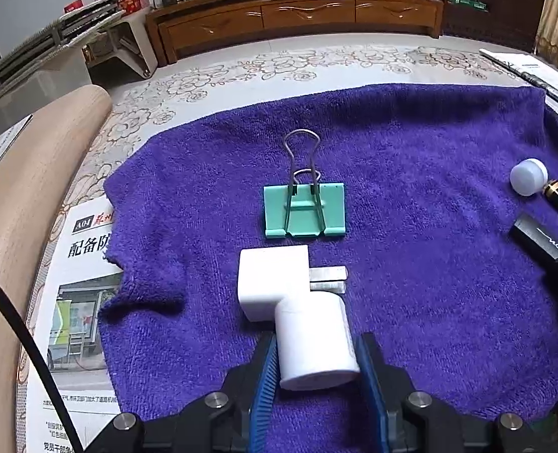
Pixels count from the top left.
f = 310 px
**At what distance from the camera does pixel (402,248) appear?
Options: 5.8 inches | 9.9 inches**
5.8 inches

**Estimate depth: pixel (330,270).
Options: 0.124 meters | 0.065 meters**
0.124 meters

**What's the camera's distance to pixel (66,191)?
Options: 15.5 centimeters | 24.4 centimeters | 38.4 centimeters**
24.4 centimeters

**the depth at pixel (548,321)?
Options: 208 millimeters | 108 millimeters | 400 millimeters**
108 millimeters

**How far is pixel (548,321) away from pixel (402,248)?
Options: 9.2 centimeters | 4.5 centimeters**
9.2 centimeters

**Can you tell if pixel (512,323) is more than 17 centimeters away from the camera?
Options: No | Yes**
No

